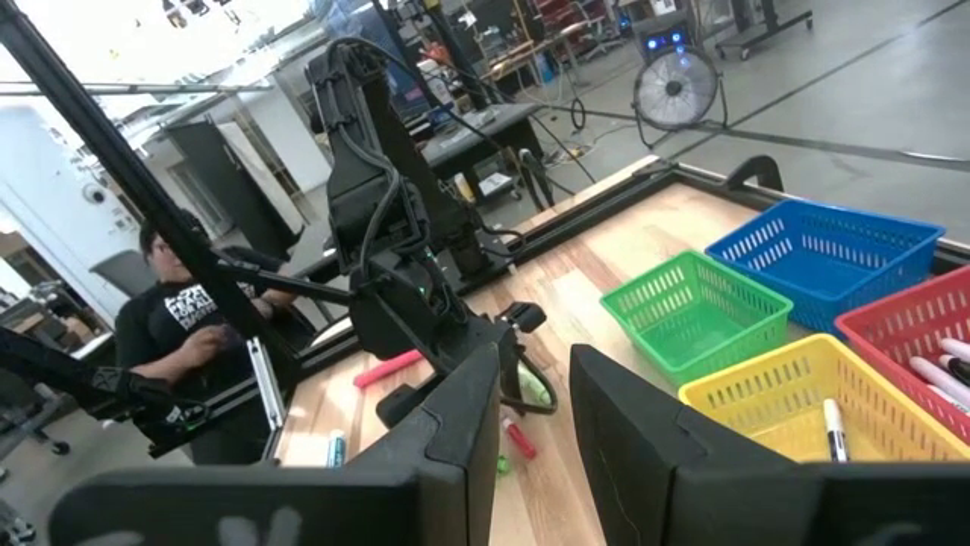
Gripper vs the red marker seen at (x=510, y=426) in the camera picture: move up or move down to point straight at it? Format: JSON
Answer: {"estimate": "down"}
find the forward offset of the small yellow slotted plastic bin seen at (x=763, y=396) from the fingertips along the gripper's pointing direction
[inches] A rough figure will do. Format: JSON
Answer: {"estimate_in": 8}
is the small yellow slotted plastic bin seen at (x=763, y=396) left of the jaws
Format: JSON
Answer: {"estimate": false}
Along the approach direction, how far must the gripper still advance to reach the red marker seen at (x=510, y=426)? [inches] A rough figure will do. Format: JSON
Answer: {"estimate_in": 12}
